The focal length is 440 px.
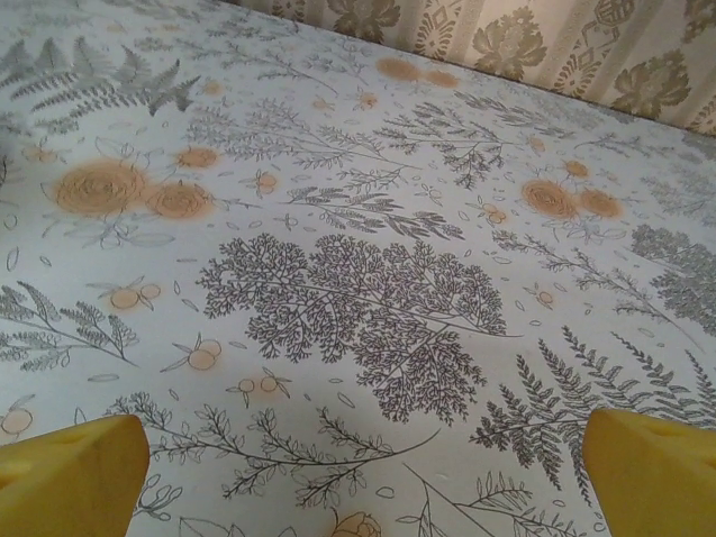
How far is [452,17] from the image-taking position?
398 mm

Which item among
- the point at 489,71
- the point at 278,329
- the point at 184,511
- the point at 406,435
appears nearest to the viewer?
the point at 184,511

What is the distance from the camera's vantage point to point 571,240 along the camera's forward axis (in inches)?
11.10

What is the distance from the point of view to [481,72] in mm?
429

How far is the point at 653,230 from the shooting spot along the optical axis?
306mm

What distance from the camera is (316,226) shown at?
248 mm

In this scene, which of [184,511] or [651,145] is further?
[651,145]

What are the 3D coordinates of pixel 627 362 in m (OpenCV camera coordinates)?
(0.142, 0.049, 0.227)

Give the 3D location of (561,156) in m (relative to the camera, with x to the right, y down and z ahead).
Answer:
(0.162, -0.089, 0.347)

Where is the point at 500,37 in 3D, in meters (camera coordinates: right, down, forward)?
(0.133, -0.215, 0.404)

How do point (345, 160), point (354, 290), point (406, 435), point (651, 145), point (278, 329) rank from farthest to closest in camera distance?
point (651, 145), point (345, 160), point (354, 290), point (278, 329), point (406, 435)

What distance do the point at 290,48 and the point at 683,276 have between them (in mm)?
347

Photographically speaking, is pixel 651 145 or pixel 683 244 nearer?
pixel 683 244

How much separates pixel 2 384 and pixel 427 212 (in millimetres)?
223

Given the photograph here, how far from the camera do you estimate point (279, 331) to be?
0.661 ft

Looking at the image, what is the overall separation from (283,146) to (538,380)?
0.678 ft

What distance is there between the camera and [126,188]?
240 mm

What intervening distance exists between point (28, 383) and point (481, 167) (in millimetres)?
287

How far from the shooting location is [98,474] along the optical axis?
0.079 meters

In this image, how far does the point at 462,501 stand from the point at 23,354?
0.601 feet

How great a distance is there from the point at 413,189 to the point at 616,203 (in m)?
0.158

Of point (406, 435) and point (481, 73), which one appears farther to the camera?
point (481, 73)

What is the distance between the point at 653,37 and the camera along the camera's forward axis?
382 mm
